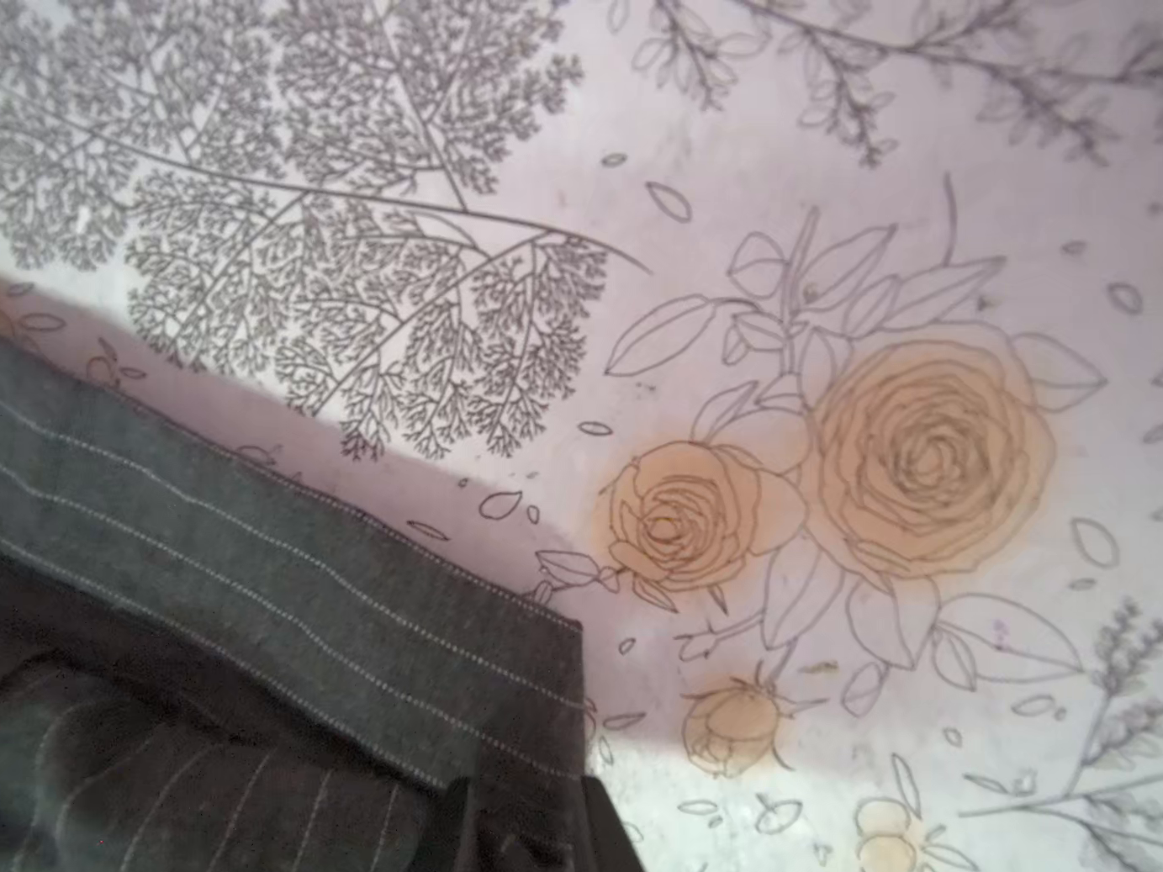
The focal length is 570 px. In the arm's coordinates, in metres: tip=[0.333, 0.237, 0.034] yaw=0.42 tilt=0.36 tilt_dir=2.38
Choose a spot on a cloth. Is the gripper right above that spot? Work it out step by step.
Cloth: at (127, 691)
Spot straight below the gripper: (533, 741)
Gap right in the picture: about -0.074 m
Gap up in the picture: about 0.014 m
Picture right, in the arm's axes = (cos(yaw), sin(yaw)) = (cos(0.42), sin(0.42)) = (0.913, 0.408)
Picture up, in the arm's axes = (-sin(yaw), cos(yaw)) = (-0.408, 0.913)
Move = gap right * picture right + gap up * picture up = -0.074 * (0.913, 0.408) + 0.014 * (-0.408, 0.913) = (-0.073, -0.017) m
New position = tip + move = (0.333, 0.237) + (-0.073, -0.017) = (0.260, 0.220) m
Length of the move = sqrt((-0.073)^2 + (-0.017)^2) = 0.075 m
Lined up (within 0.02 m)? 0.075 >= 0.02, so no
